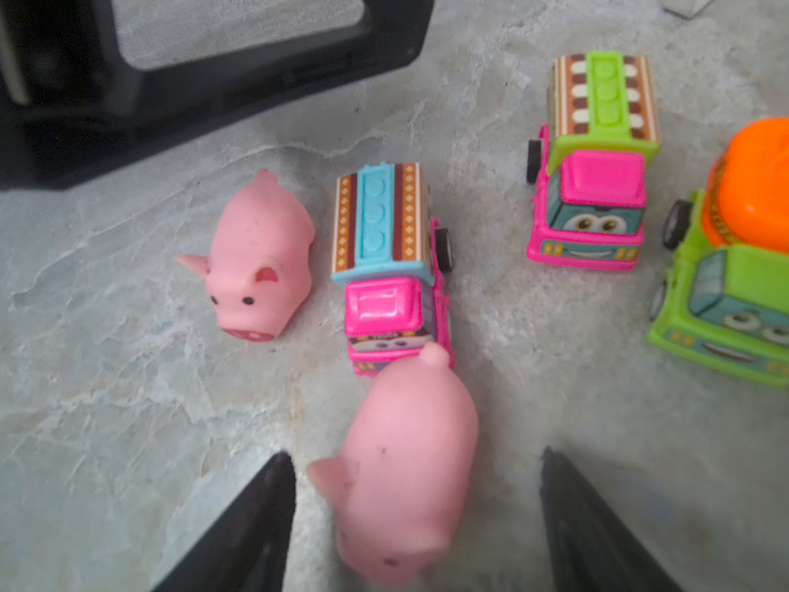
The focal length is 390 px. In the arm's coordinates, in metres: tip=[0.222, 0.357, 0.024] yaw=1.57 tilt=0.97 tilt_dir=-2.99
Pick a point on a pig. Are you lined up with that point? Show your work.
Pig: at (408, 478)
Where the gripper would land if it went straight down: (412, 475)
Gap right in the image ≈ 0.002 m
Gap up in the image ≈ -0.001 m
Image right, in the arm's axes = (cos(yaw), sin(yaw)) = (cos(1.57), sin(1.57)) = (0.001, 1.000)
Image up, in the arm's axes = (-sin(yaw), cos(yaw)) = (-1.000, 0.001)
Move = gap right · image right + gap up · image up = 0.002 · (0.001, 1.000) + (-0.001) · (-1.000, 0.001) = (0.001, 0.002) m
New position = tip + move = (0.222, 0.357) + (0.001, 0.002) = (0.223, 0.359) m
Length of the move = √(0.001² + 0.002²) = 0.002 m
Lined up (within 0.02 m)? 0.002 < 0.02, so yes
